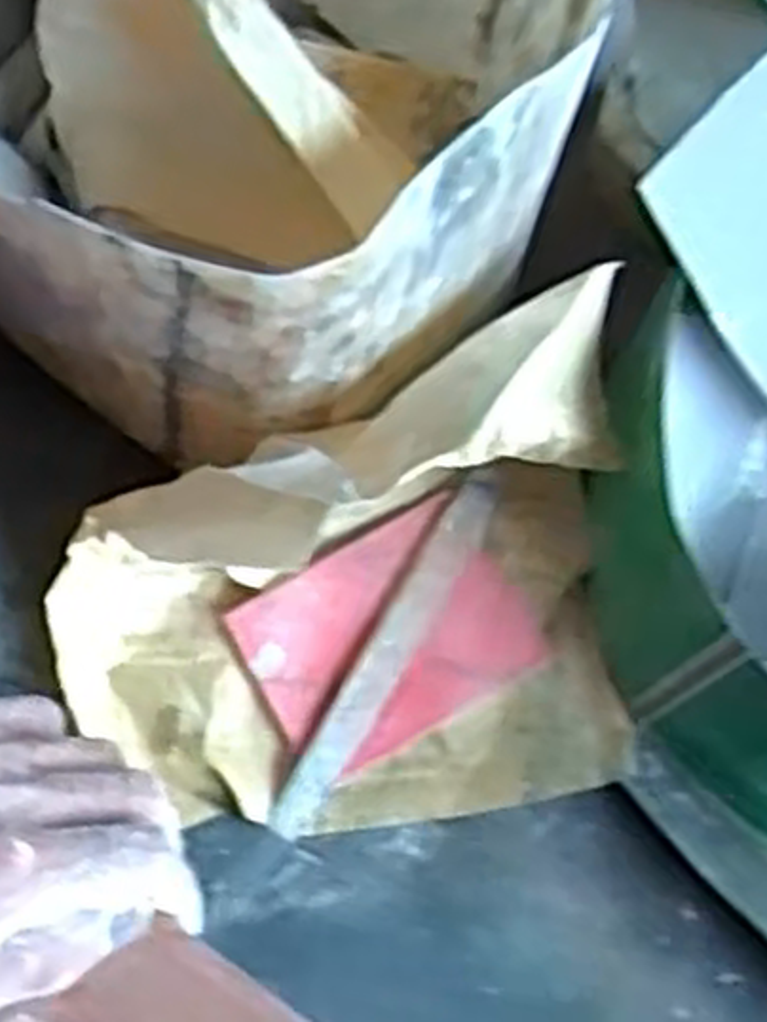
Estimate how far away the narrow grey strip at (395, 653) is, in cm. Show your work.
Edge pixels: (494, 471), (281, 837)
Physical size ~ 15.7 cm
Size in the image = sqrt((494 - 281)**2 + (837 - 471)**2) = 423 px
Focal length ~ 1440 px
Distance from the camera = focal length * physical size / size in the image = 1440 * 15.7 / 423 = 53.4 cm
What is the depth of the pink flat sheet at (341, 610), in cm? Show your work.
Edge pixels: (263, 707), (502, 568)
Physical size ~ 10.4 cm
Size in the image = sqrt((502 - 263)**2 + (707 - 568)**2) = 276 px
Distance from the camera = focal length * physical size / size in the image = 1440 * 10.4 / 276 = 54.3 cm
